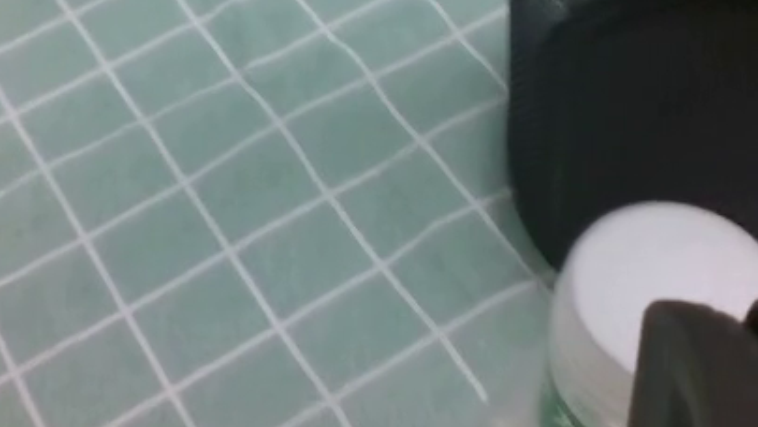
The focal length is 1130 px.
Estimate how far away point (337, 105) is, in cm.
50.0
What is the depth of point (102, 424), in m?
0.43
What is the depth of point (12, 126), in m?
0.52
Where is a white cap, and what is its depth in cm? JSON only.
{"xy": [644, 253], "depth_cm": 21.4}
